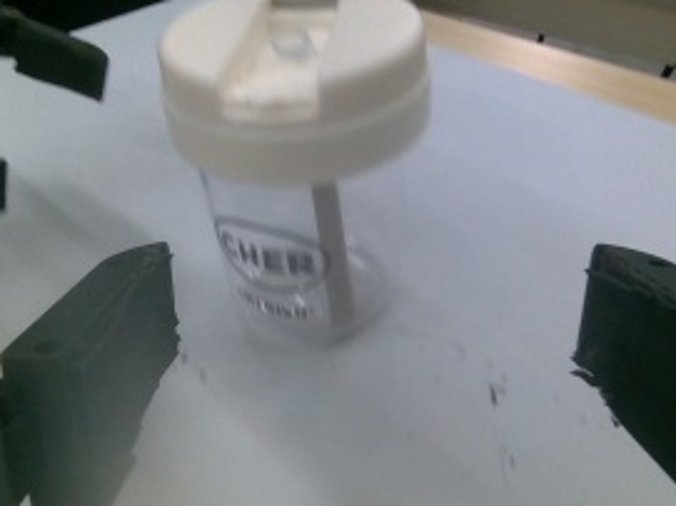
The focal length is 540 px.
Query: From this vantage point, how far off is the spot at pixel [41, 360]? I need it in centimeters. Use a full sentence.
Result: The spot at pixel [41, 360] is at a depth of 6.4 centimeters.
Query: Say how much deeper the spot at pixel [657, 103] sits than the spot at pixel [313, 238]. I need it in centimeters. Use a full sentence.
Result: The spot at pixel [657, 103] is farther from the camera than the spot at pixel [313, 238] by 21.0 centimeters.
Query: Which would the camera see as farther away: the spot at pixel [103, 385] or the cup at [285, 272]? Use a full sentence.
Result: Comparing the cup at [285, 272] and the spot at pixel [103, 385], the more distant object is the cup at [285, 272].
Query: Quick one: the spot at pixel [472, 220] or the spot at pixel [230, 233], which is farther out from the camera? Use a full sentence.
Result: Of the two, the spot at pixel [230, 233] and the spot at pixel [472, 220], the farther is the spot at pixel [472, 220].
